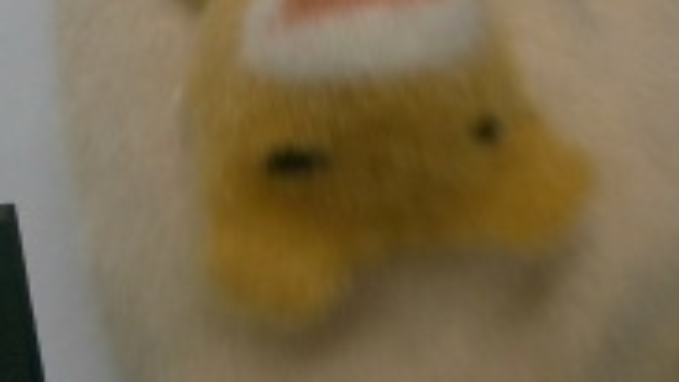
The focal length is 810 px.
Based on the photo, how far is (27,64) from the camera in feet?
0.52

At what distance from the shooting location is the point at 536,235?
10.2 centimetres

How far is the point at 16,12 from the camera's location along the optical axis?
0.16 meters

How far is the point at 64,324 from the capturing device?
0.445 ft
